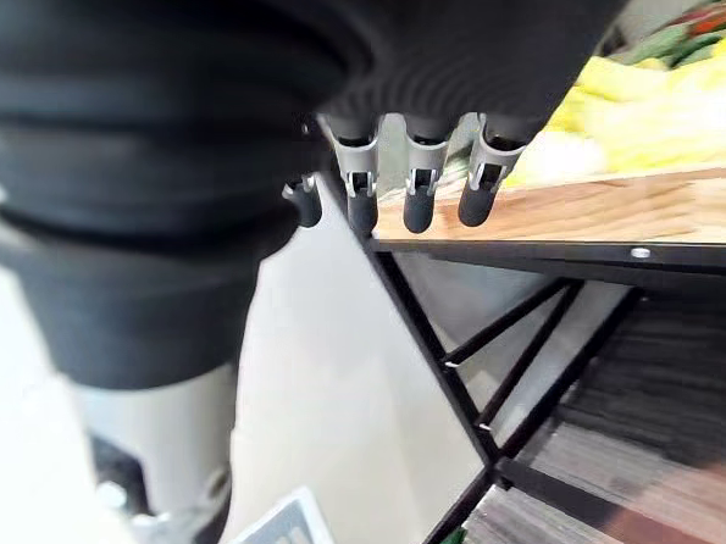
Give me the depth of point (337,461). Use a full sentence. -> The distance between the lens and point (337,461) is 29.7 inches.
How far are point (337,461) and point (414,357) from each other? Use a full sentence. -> Taking depth into account, point (337,461) and point (414,357) are 10.9 inches apart.
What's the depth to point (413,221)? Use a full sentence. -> The camera is separated from point (413,221) by 7.9 inches.
